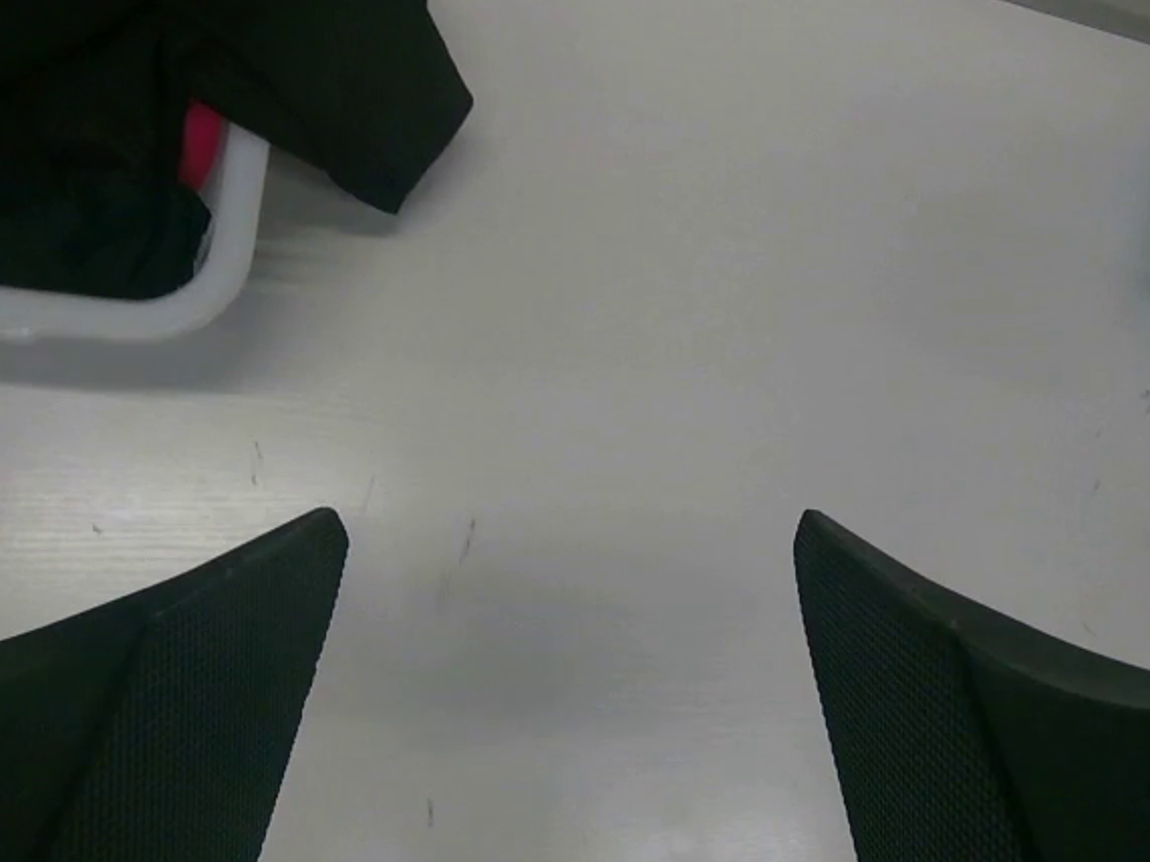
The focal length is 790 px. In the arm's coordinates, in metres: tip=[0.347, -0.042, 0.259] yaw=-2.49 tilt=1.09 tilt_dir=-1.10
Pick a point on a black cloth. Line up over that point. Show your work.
Black cloth: pixel (311, 43)
Going straight down, the gripper lands at: (416, 551)
Gap right in the picture ~ -0.060 m
Gap up in the picture ~ 0.184 m
Picture right, in the arm's axes = (cos(yaw), sin(yaw)) = (cos(-2.49), sin(-2.49)) = (-0.795, -0.606)
Picture up, in the arm's axes = (-sin(yaw), cos(yaw)) = (0.606, -0.795)
Move = gap right * picture right + gap up * picture up = -0.060 * (-0.795, -0.606) + 0.184 * (0.606, -0.795) = (0.159, -0.110) m
Target = tip + move = (0.347, -0.042) + (0.159, -0.110) = (0.506, -0.152) m
Distance to move = sqrt(0.159**2 + (-0.110)**2) = 0.193 m
Lined up already (within 0.02 m)? 0.193 >= 0.02, so no
